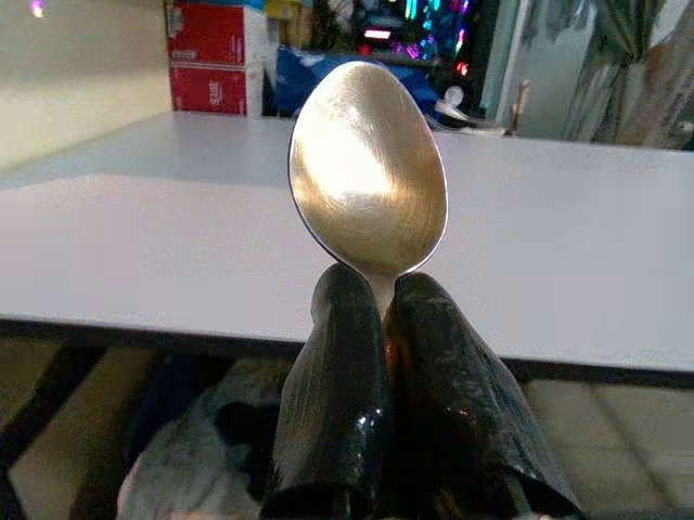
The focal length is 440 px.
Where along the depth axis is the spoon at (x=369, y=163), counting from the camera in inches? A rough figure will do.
5 inches

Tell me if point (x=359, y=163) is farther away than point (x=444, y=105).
No

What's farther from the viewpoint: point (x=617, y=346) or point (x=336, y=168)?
Point (x=617, y=346)

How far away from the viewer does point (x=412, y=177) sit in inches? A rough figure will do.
5 inches

